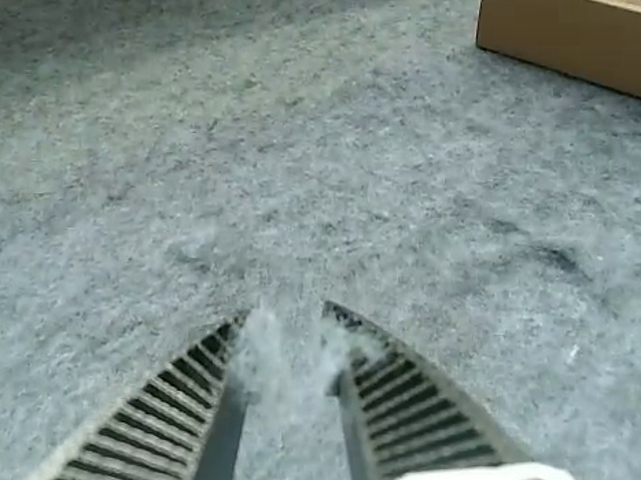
1. Find the real distance, not the image one, between the box at pixel (597,36) and the spot at (201,102). Give it in centimeters.
Around 18.5 cm.
2. depth from camera for the box at pixel (597,36)
Give it in centimeters.
Around 27.9 cm.
3. Which is further into the scene, the spot at (3,310) or the spot at (371,87)?
The spot at (371,87).
4. Next: the spot at (411,165) or the spot at (332,451), which is closer to the camera?
The spot at (332,451).
5. Need depth of the spot at (474,109) from the camera. Give it in centimeters.
Around 29.0 cm.
6. How far off is the spot at (332,451) from the spot at (306,54) (centimeters)?
Around 20.9 cm.
